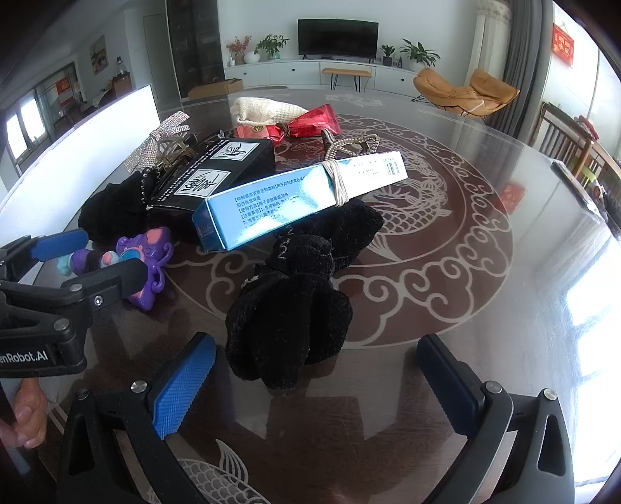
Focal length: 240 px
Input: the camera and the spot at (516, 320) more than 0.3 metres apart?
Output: No
